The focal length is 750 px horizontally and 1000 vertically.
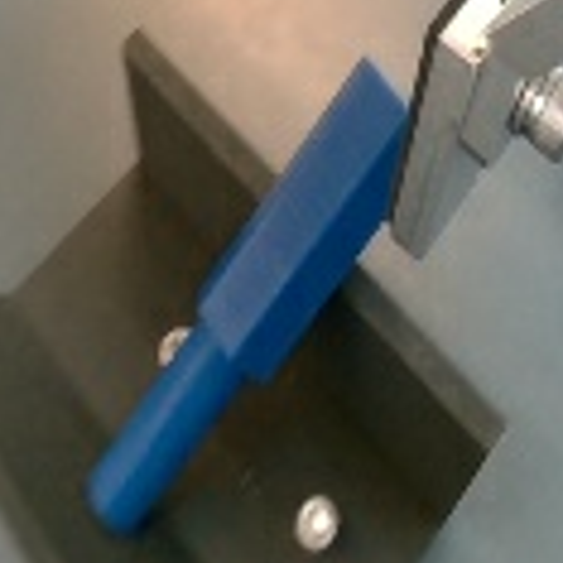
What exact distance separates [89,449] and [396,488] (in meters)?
0.081

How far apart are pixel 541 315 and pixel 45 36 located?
180 millimetres

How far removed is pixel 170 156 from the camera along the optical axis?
212mm

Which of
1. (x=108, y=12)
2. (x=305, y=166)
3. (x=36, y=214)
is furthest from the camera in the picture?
(x=108, y=12)

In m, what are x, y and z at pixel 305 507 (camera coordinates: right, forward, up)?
(0.006, 0.194, -0.042)

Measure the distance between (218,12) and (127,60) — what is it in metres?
0.076

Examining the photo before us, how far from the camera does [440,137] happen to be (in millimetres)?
122

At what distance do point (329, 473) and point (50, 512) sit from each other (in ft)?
0.240

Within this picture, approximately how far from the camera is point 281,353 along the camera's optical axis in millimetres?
168

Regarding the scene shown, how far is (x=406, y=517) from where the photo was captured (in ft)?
0.660

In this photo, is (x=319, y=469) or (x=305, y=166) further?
(x=319, y=469)

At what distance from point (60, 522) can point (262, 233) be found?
68 millimetres

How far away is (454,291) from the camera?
0.233 m

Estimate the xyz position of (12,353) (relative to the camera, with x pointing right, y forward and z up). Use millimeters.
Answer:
(-73, 200, -15)

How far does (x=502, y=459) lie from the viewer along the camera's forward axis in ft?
0.706

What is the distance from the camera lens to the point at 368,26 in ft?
0.877

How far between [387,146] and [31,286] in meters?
0.118

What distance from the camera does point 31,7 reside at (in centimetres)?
26.5

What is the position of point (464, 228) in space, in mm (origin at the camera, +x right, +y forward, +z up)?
(56, 240, 13)

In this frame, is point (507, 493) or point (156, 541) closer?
point (156, 541)

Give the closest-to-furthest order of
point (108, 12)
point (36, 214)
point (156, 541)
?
point (156, 541) < point (36, 214) < point (108, 12)

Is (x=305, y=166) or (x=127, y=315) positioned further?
(x=127, y=315)

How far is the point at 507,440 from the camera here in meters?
0.217
